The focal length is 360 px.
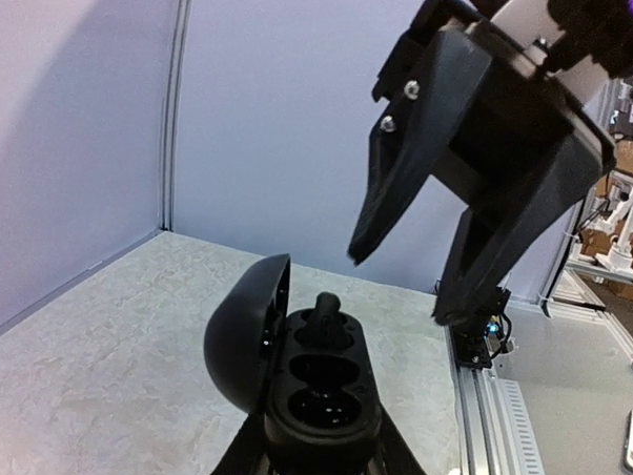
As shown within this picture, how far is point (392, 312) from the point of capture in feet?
2.278

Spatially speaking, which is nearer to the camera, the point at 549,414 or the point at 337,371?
the point at 337,371

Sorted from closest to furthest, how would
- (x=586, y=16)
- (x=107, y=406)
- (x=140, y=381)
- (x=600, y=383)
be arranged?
(x=586, y=16) < (x=107, y=406) < (x=140, y=381) < (x=600, y=383)

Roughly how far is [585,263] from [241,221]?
48.14 inches

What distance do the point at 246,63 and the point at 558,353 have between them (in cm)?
94.7

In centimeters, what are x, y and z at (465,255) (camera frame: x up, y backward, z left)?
(-0.7, -11.8, -5.2)

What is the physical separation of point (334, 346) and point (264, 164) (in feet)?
2.563

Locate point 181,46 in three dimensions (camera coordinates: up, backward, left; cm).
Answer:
(47.7, -76.8, 34.0)

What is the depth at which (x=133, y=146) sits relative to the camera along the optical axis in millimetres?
737

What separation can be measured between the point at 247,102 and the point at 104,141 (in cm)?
34.0

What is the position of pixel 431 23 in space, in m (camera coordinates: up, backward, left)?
(0.081, -0.114, -0.044)

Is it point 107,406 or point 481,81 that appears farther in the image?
point 107,406

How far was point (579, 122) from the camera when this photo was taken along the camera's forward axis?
104 millimetres

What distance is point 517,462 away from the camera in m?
0.364

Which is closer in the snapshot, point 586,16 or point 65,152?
point 586,16

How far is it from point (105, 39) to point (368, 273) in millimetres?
796

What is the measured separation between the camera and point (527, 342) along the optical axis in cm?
63.7

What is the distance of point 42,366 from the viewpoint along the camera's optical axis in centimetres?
39.1

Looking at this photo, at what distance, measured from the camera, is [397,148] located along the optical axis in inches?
5.31

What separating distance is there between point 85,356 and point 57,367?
49 millimetres

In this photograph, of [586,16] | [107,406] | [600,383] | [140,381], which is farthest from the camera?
[600,383]

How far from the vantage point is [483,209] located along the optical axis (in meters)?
0.131

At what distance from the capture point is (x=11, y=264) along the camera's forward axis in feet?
1.496
